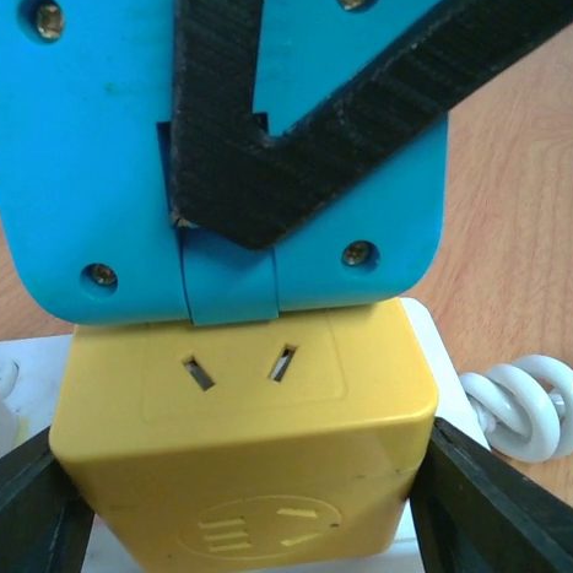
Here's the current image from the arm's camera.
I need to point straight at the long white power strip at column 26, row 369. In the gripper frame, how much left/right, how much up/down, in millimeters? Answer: 75 mm to the left; 23 mm down
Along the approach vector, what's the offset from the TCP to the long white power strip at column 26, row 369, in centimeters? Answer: approx. 5.3 cm
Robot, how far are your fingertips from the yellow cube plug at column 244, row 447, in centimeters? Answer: approx. 2.9 cm
